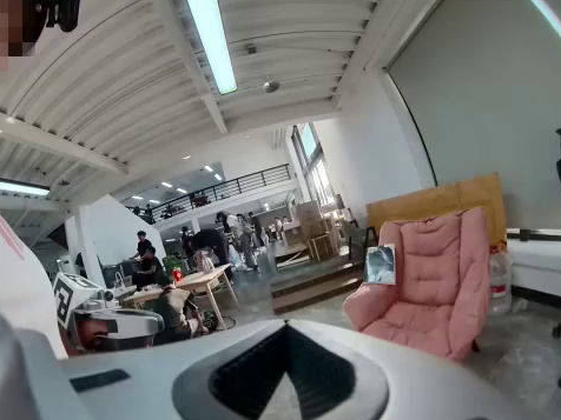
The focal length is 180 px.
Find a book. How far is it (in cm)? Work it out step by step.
Position in the image: (383, 266)
Edge pixels: (365, 264), (395, 264)
Apparent size = 395 - 365 = 30 px
True size ~ 17.0 cm
Depth = focal length * true size / apparent size = 180 * 17.0 / 30 = 102.0 cm
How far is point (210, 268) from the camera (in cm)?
216.6
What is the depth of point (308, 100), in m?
2.514
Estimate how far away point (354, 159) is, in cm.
276.2
